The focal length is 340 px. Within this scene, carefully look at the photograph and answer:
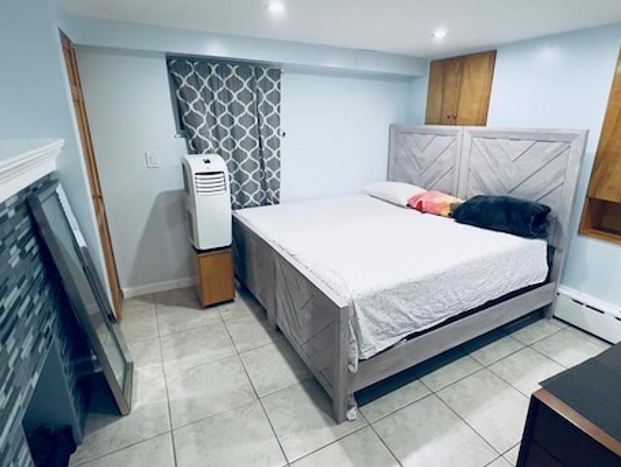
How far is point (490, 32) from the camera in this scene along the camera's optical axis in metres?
2.41

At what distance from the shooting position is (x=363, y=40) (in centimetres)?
278

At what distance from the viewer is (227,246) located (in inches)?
112

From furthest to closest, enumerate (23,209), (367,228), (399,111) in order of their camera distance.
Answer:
(399,111) > (367,228) > (23,209)

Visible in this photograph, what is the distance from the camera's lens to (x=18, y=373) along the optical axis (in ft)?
4.21

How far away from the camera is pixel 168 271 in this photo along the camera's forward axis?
329 cm

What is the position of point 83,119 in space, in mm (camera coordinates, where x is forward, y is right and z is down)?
(2534, -1573, -806)

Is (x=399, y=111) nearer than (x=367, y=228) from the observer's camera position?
No

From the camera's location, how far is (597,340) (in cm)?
238

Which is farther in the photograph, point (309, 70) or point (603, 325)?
point (309, 70)

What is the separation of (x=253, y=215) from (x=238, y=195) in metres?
0.36

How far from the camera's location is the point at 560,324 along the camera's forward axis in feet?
8.48

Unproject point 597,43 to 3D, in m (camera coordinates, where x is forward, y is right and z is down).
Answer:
(2.17, 2.00, -1.33)

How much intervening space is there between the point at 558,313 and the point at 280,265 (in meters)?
2.26

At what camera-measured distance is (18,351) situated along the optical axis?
1.30 metres

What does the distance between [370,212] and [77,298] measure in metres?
2.23

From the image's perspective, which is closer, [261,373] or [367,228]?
[261,373]

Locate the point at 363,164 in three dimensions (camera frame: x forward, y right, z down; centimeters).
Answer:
(387, 63, -80)

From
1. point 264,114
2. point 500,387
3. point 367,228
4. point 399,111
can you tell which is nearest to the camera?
point 500,387

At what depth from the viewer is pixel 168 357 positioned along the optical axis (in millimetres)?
2399

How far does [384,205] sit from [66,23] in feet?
8.92

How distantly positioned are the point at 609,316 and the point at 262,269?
2535 millimetres

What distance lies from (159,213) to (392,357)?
7.64 ft
